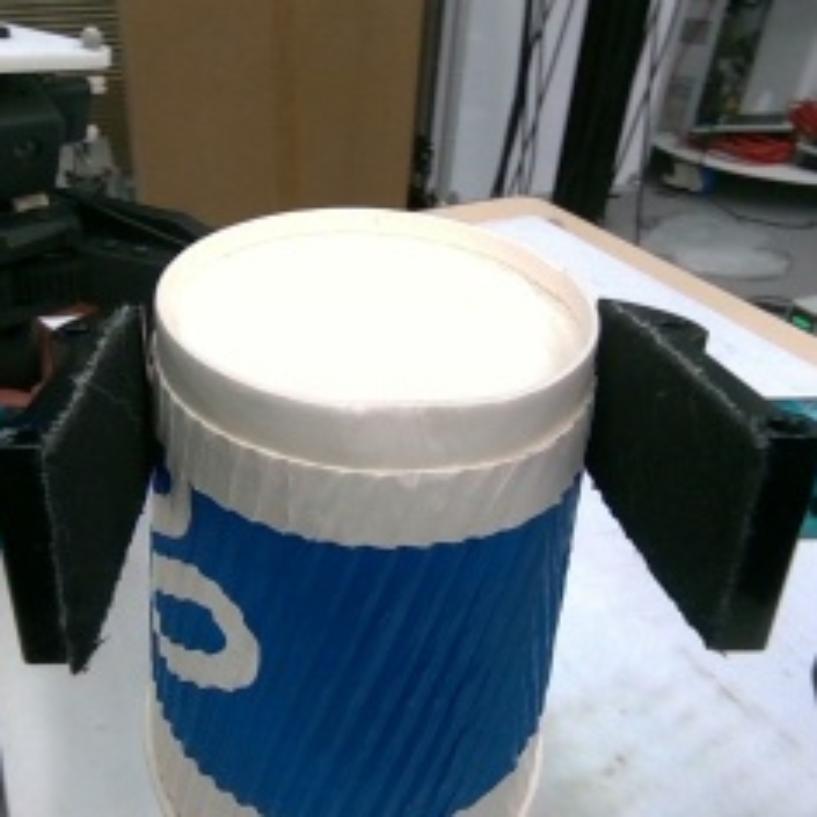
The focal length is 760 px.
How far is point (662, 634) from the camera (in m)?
0.302
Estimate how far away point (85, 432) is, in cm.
7.9
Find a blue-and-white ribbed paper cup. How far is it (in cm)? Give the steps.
Position in the image: (377, 338)
Endpoints: (155, 510), (572, 518)
Size in the image = sqrt((572 - 155)^2 + (518 - 510)^2) = 417 px
Real size: about 5.3 cm
Distance = focal length * real size / size in the image = 760 * 5.3 / 417 = 9.7 cm
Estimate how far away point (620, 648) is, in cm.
29.6
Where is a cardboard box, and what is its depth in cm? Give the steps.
Position in the image: (269, 67)
Endpoints: (130, 104), (415, 104)
Size in the image = 415 - 130 = 285 px
Real size: about 74.1 cm
Distance = focal length * real size / size in the image = 760 * 74.1 / 285 = 197.6 cm
